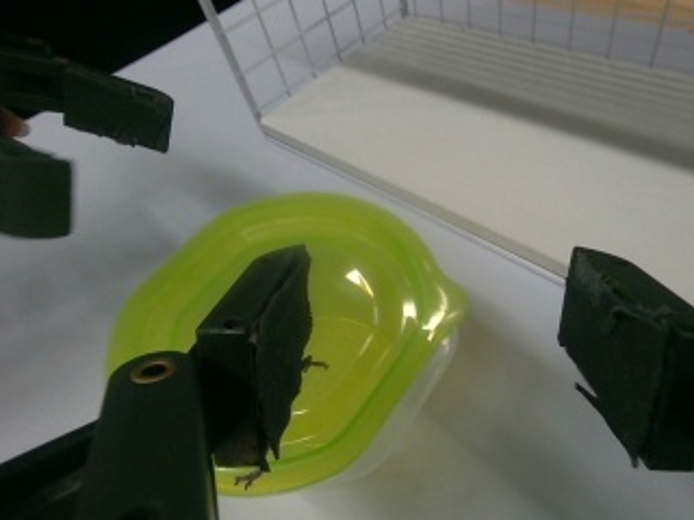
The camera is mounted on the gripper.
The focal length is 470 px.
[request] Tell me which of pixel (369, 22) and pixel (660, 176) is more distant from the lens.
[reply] Pixel (369, 22) is further away.
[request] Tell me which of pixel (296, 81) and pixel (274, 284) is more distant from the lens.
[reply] Pixel (296, 81) is further away.
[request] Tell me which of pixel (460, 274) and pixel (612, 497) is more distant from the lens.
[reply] Pixel (460, 274) is further away.
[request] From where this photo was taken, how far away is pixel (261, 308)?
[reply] Around 78 mm.
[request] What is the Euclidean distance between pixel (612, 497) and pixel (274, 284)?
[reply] Looks like 137 mm.
